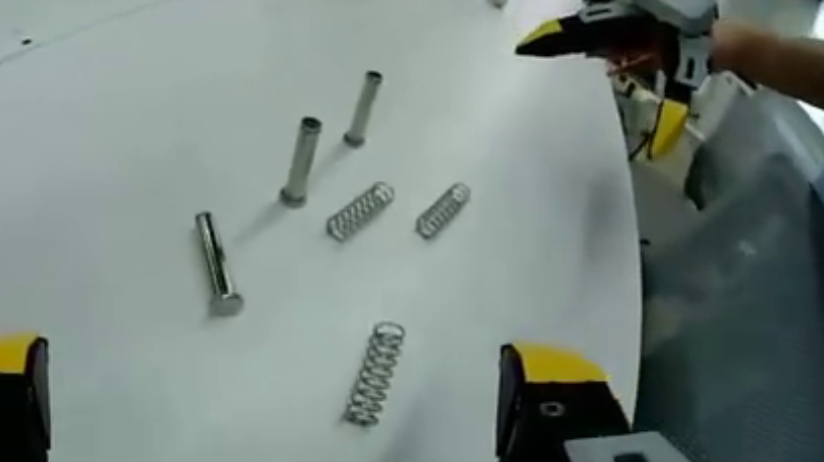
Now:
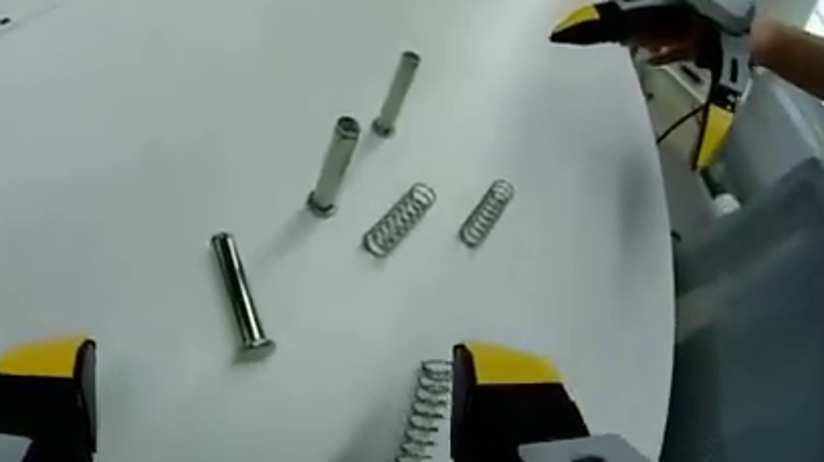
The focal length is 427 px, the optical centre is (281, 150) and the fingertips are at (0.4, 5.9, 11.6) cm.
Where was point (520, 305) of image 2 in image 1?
[472, 289]
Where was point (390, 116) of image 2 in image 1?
[359, 128]
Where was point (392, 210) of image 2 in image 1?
[354, 203]
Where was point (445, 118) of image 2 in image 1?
[412, 132]
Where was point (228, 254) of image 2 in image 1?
[209, 228]
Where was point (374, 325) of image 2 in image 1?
[333, 296]
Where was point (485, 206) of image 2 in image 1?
[442, 204]
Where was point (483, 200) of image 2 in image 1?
[440, 199]
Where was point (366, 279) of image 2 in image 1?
[328, 259]
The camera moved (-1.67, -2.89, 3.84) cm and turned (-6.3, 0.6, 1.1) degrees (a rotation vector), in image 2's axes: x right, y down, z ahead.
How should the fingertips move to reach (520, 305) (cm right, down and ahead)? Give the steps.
Match in image 1: (472, 289)
Lens distortion: too large to triangulate
Estimated depth ≈ 19.4 cm
Right of the camera ≈ 12.9 cm
Down from the camera ≈ 8.4 cm
Offset = (right, down, depth) − fingertips = (12.9, 8.4, 19.4) − (0.4, 5.9, 11.6) = (12.5, 2.5, 7.8) cm
If I closed now, would that point be between the fingertips? no
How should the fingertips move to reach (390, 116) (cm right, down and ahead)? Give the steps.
Match in image 1: (359, 128)
Lens distortion: small
With the camera's turn undone = (359, 128) rotated by (6.3, -0.6, -1.1) degrees = (354, 79)
Disparity in y = 79 − 116 = -37 px
Pixels from centre = 79 − 150 = -71 px
Depth = (focal length × move down − pixels from centre × move ahead) ÷ disparity = (427 × (-2.89) − (-71) × 3.84) ÷ (-37) = (-1234.03 − (-272.64)) ÷ (-37) = -961.39 ÷ (-37) = 26.0 cm
Right of the camera ≈ 6.8 cm
Down from the camera ≈ -2.1 cm
Offset = (right, down, depth) − fingertips = (6.8, -2.1, 26.0) − (0.4, 5.9, 11.6) = (6.4, -8.0, 14.4) cm
If I closed now, would that point be between the fingertips? no
